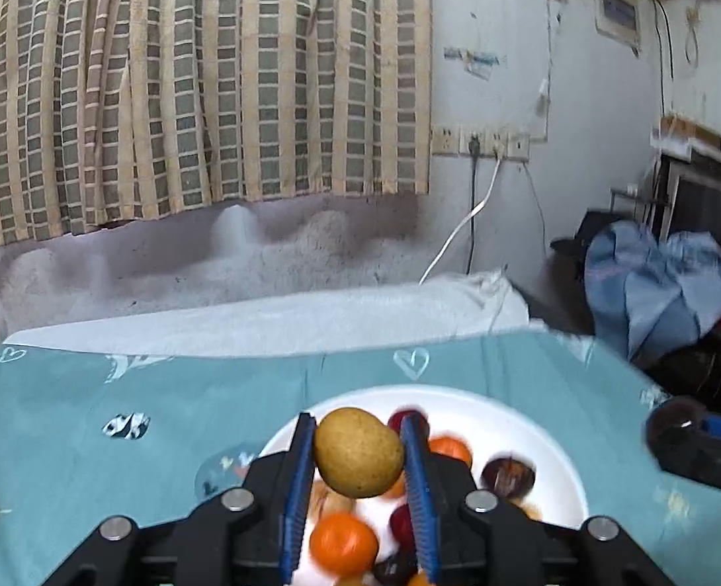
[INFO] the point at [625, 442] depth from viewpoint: 311 mm
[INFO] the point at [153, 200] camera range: 771 mm
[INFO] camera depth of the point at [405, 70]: 875 mm
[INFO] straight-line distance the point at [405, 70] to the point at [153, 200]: 650 mm
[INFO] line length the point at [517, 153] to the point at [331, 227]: 631 mm
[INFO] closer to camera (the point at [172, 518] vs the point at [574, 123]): the point at [172, 518]
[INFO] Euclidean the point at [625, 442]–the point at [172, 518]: 410 mm
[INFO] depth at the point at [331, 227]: 1091 mm
